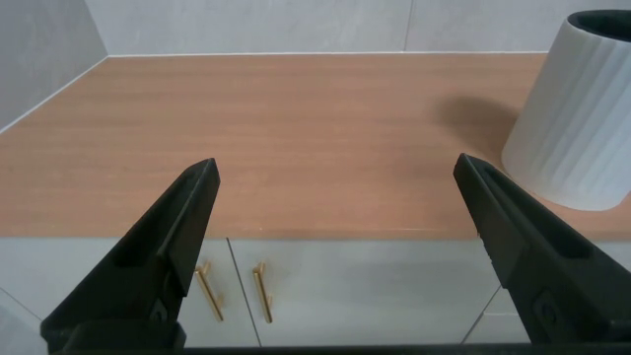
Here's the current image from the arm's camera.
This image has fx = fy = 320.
the surface at column 293, row 144 camera range: 0.521 m
camera range to the surface at column 479, row 114: 0.598 m
the surface at column 539, row 123 compared to the surface at column 334, row 77, nearer: The surface at column 539, row 123
the surface at column 237, row 188 depth from viewpoint: 0.436 m
